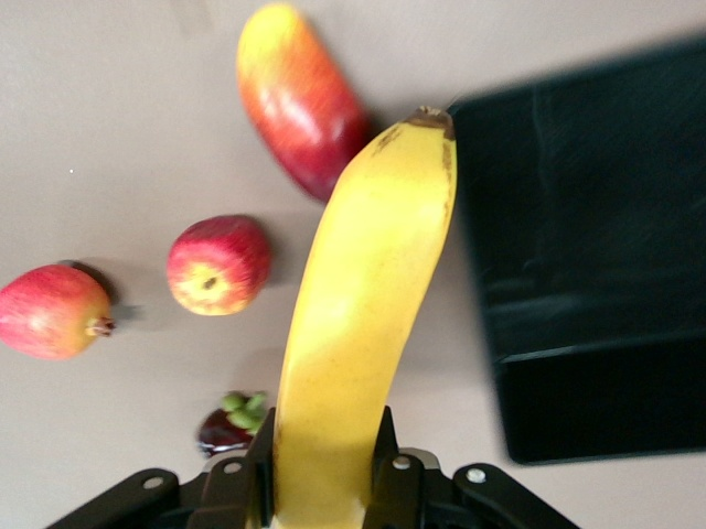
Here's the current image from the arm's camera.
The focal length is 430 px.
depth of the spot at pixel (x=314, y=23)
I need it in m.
Roughly 0.267 m
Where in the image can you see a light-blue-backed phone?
Not in this picture
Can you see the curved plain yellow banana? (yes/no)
Yes
